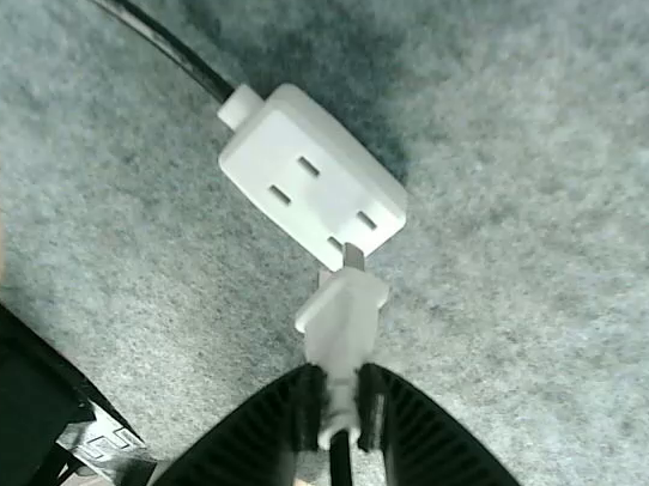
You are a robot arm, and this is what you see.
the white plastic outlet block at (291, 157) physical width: 3.2 cm
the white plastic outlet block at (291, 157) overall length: 5.6 cm
